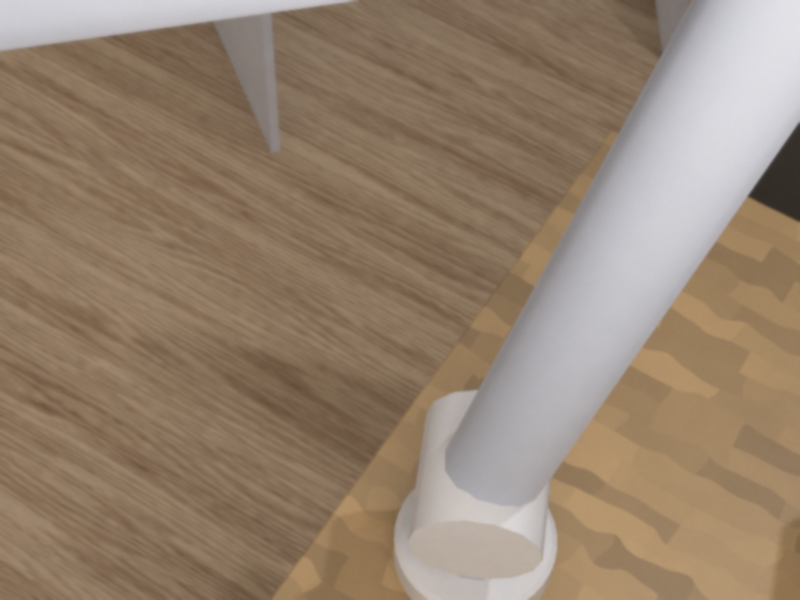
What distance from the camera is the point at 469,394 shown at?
1123 mm

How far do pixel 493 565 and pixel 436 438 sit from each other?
0.312 ft

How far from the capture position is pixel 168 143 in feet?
8.52

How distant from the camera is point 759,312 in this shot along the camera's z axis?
135.2 centimetres

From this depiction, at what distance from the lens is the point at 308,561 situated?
1.23 meters

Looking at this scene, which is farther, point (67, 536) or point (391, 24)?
point (391, 24)

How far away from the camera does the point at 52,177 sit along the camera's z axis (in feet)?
8.39

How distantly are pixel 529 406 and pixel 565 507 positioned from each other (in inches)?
12.07

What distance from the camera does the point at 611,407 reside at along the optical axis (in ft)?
4.27

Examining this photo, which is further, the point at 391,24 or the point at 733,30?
the point at 391,24

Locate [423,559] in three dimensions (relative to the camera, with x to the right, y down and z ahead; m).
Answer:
(0.016, 0.178, 1.129)

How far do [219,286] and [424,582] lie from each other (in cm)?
132.5

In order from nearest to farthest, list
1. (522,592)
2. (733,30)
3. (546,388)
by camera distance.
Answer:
(733,30) → (546,388) → (522,592)

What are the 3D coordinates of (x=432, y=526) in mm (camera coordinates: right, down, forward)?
(21, 149, 1082)

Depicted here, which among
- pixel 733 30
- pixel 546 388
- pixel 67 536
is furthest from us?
pixel 67 536

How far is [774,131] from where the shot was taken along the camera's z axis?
0.73 meters

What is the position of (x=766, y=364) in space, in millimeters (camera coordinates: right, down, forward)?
(296, 52, 1325)

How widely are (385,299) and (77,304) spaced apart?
1.498 feet

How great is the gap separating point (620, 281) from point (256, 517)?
147.7 cm

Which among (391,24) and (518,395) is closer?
(518,395)

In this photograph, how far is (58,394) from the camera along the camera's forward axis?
235.0 cm

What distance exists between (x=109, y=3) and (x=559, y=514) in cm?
66.9

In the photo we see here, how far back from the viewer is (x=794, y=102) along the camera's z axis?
714 mm
